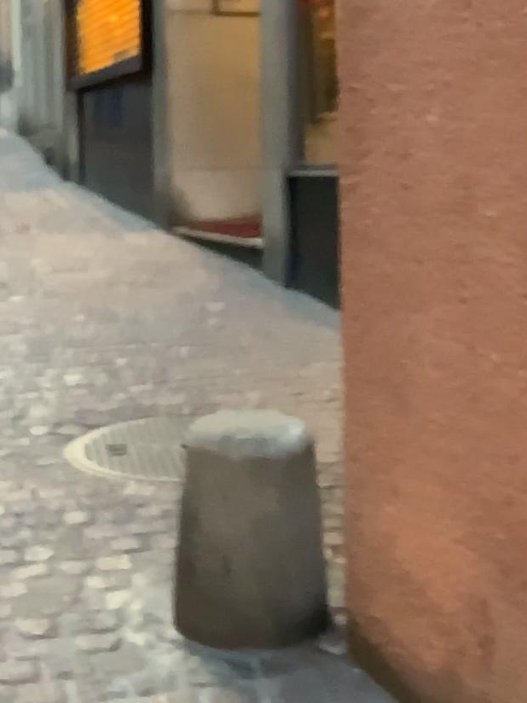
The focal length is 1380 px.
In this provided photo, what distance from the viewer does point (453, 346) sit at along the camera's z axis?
2373 mm

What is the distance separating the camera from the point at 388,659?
2.58 m

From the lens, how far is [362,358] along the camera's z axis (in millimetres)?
2540

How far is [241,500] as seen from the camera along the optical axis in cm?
280

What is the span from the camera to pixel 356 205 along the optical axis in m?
2.50

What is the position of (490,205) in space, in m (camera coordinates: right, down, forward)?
(0.36, -0.23, 2.17)

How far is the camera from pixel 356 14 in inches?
99.0

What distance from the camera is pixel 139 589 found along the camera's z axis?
10.2 ft

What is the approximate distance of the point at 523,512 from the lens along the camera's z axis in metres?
2.17

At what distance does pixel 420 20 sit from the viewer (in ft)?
7.73
